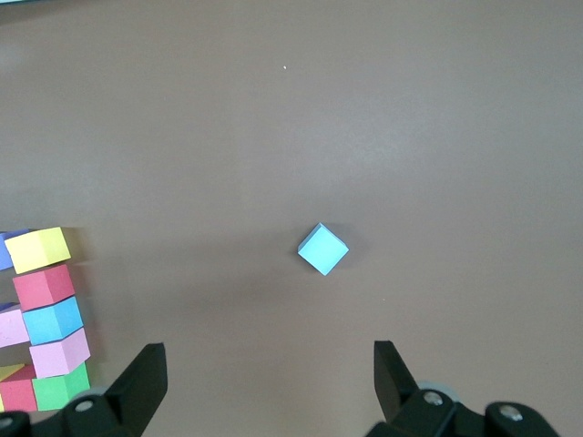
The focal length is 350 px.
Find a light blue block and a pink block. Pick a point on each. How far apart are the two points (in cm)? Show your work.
Light blue block: at (322, 249), depth ≈ 58.1 cm
Pink block: at (46, 287), depth ≈ 61.4 cm
Gap in the image plane ≈ 48.9 cm
Depth gap = 61.4 - 58.1 = 3.3 cm
Distance = √(gap in the image plane² + depth gap²) = √(48.9² + 3.3²) = 49.0 cm
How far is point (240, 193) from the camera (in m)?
0.637
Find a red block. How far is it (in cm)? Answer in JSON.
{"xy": [16, 391], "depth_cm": 62.6}
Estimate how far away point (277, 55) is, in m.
0.608
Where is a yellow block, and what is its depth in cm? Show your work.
Position in the image: (37, 249)
Edge pixels: (32, 232), (43, 266)
Span in the image = √((43 - 32)² + (266 - 232)²) = 36 px
Actual span ≈ 6.0 cm
Depth = focal length × actual span / span in the image = 350 × 6.0 / 36 = 58.3 cm
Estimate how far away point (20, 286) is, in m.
0.615
